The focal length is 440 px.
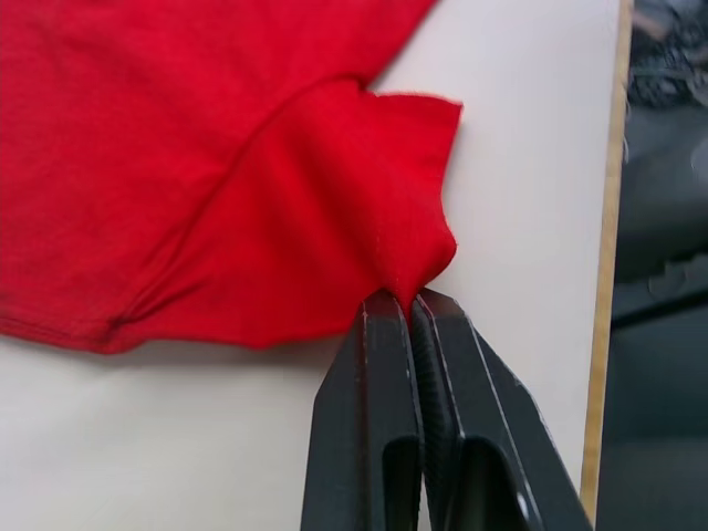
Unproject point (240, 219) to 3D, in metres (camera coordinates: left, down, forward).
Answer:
(0.035, -0.014, 0.136)

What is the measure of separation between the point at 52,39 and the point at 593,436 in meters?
0.24

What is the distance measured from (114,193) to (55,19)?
0.09 meters

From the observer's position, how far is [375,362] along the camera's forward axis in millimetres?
66

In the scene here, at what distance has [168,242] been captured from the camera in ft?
0.44

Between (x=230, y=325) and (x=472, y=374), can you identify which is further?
(x=230, y=325)

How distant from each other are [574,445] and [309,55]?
16.7 cm

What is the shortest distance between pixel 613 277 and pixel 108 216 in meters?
0.17

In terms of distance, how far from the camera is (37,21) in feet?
0.59

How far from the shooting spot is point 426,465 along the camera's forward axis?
0.208 ft

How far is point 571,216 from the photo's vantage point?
15.8cm

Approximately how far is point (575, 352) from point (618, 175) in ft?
0.26

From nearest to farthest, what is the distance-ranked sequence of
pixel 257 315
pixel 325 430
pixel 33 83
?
pixel 325 430, pixel 257 315, pixel 33 83

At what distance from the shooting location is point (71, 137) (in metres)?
0.16

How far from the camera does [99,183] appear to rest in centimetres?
15.3

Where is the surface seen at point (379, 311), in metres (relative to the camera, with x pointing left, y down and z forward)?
(-0.004, 0.008, 0.075)

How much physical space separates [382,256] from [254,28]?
0.459 feet

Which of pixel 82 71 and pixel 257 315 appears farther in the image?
pixel 82 71

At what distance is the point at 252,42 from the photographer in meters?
0.18

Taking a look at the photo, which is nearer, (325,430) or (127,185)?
(325,430)

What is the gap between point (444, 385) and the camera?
63 mm

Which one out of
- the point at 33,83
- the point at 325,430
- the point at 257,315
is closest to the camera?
the point at 325,430

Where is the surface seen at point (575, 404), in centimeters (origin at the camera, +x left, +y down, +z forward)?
(-6.2, 3.9, 12.1)
